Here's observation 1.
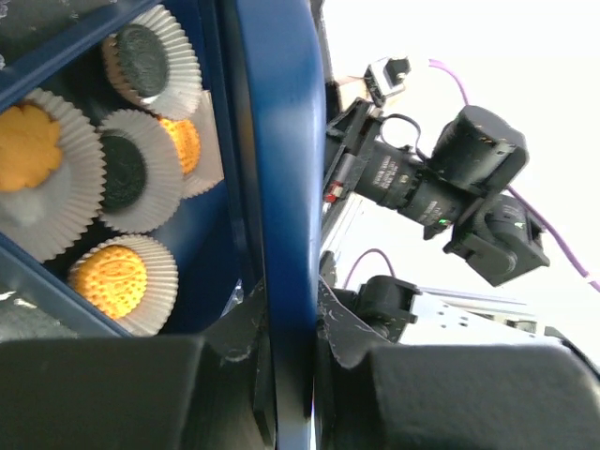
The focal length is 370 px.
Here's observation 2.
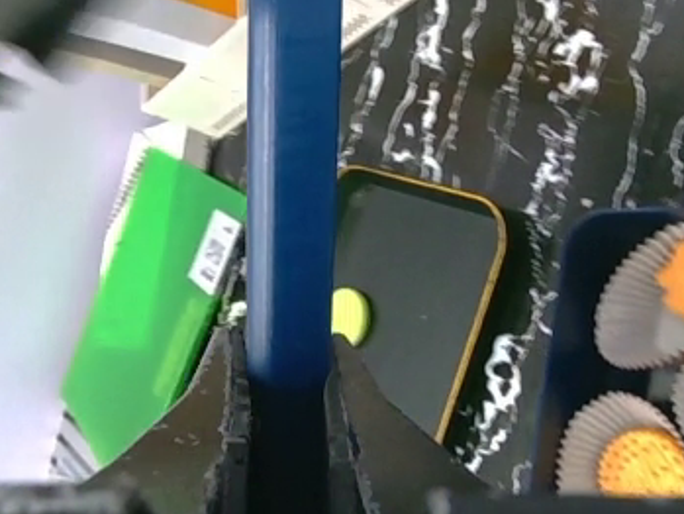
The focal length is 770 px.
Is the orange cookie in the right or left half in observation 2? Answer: right
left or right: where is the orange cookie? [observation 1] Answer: left
